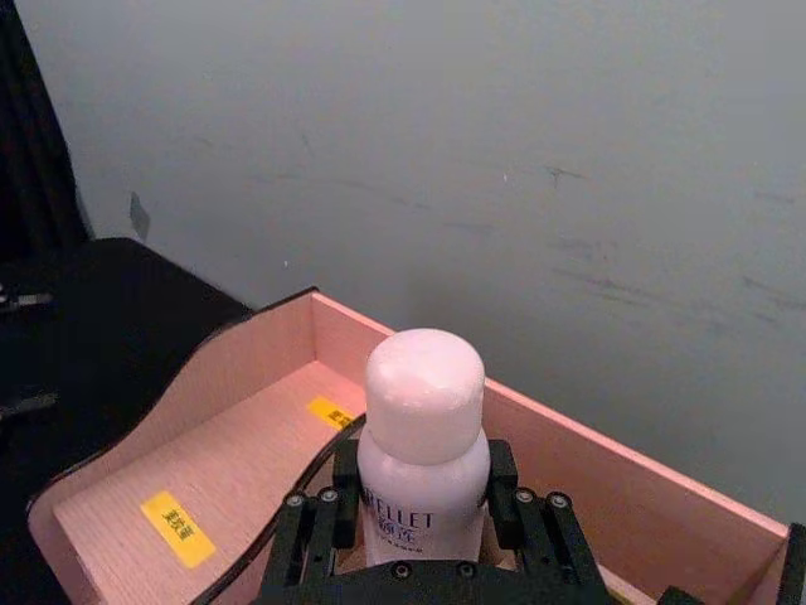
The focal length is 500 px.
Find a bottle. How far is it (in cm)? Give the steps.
Pixel: (423, 453)
Edge pixels: (358, 449), (487, 442)
Apparent size = √((487 - 358)² + (449 - 442)²) = 129 px
Actual size ≈ 3.8 cm
Depth = focal length × actual size / apparent size = 500 × 3.8 / 129 = 14.7 cm
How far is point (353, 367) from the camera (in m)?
0.327
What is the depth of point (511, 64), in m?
0.279
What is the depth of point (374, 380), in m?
0.135
